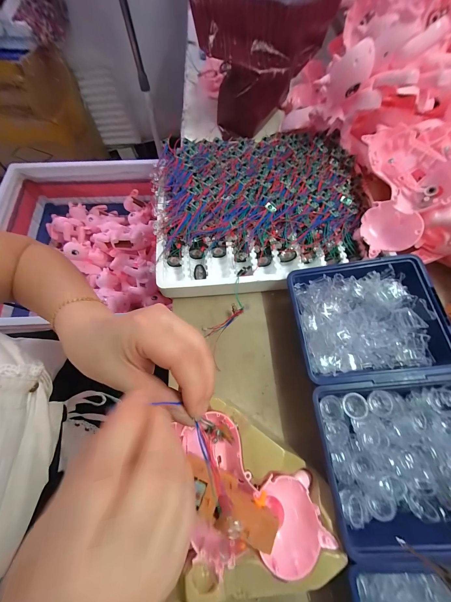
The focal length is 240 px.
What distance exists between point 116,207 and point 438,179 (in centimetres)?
113.5

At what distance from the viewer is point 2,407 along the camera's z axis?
0.610 feet

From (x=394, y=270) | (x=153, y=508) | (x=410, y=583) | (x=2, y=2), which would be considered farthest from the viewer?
(x=2, y=2)

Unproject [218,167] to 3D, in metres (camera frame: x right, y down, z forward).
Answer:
(-0.011, -0.217, 0.385)

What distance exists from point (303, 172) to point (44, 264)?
1.289ft

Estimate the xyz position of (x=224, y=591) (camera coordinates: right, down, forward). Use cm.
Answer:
(-0.1, 24.3, 19.8)

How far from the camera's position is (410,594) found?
20.7 centimetres

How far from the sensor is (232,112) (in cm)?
48.0

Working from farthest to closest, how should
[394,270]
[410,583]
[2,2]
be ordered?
1. [2,2]
2. [394,270]
3. [410,583]

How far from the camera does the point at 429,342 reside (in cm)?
27.1

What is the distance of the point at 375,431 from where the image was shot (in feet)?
0.79

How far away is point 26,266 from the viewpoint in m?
0.28

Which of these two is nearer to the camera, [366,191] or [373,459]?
[373,459]

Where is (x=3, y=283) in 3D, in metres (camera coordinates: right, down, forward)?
(-0.256, -0.020, 0.272)

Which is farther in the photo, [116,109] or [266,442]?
[116,109]

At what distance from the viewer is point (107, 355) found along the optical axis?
16.0 centimetres

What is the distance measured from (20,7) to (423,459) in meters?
1.58

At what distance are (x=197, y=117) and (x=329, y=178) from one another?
0.36m

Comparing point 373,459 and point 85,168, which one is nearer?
point 373,459

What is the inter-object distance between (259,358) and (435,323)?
0.675 ft

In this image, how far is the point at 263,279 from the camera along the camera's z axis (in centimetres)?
32.4

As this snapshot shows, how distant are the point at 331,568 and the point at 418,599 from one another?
0.267 feet

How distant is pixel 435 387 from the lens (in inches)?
9.62
